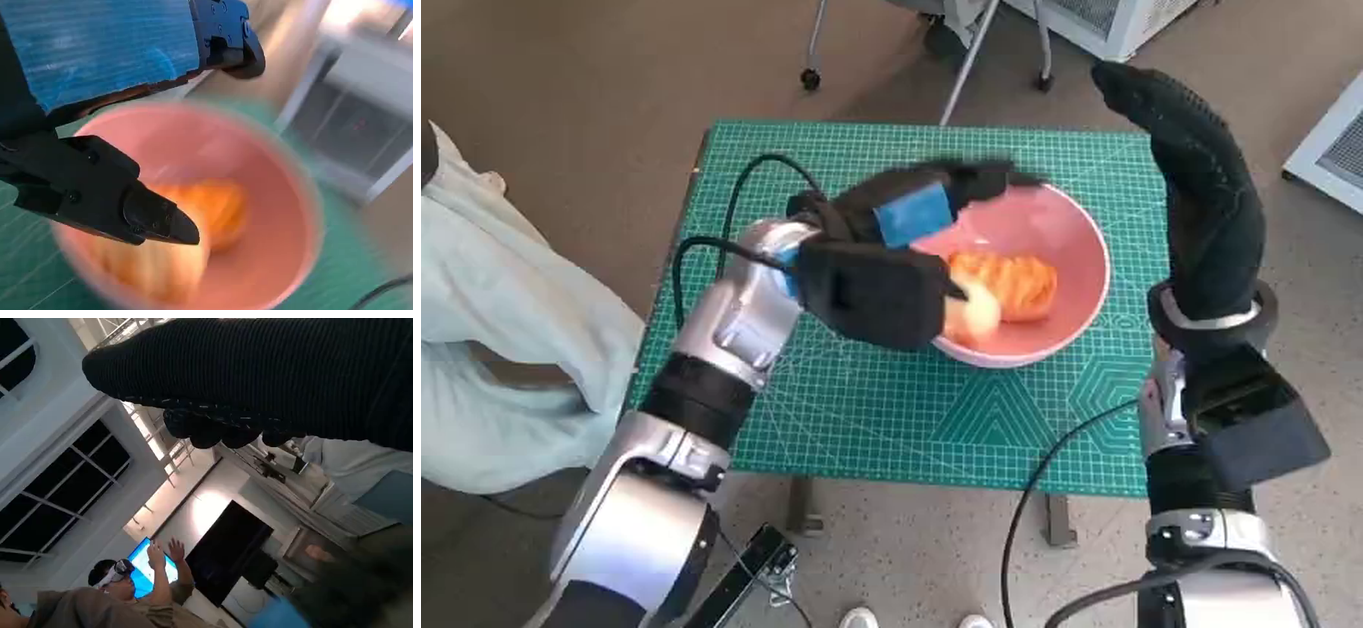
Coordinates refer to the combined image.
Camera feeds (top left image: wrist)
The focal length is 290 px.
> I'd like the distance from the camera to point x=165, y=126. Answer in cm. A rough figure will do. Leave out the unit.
29
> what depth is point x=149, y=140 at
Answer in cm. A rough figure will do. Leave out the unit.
28
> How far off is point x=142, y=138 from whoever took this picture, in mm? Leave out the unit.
277
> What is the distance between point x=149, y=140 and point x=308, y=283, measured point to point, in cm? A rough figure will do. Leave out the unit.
22
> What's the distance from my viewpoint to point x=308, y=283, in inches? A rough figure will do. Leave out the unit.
12
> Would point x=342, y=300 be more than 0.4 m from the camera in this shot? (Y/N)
N
